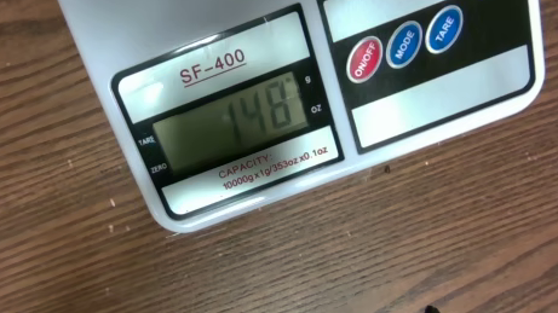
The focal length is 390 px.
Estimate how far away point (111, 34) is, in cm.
12.8
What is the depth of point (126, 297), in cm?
16.8
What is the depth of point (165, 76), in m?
0.13
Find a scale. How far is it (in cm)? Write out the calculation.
Position in the image: (275, 83)
Edges: (103, 106), (524, 106)
Size in pixels = 524 - 103 = 421 px
True size ≈ 15.2 cm
Depth = focal length × true size / size in pixels = 390 × 15.2 / 421 = 14.1 cm
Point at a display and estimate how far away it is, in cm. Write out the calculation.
Position in the image: (219, 132)
Edges: (165, 152), (300, 100)
Size in pixels = √((300 - 165)² + (152 - 100)²) = 145 px
True size ≈ 5.1 cm
Depth = focal length × true size / size in pixels = 390 × 5.1 / 145 = 13.7 cm
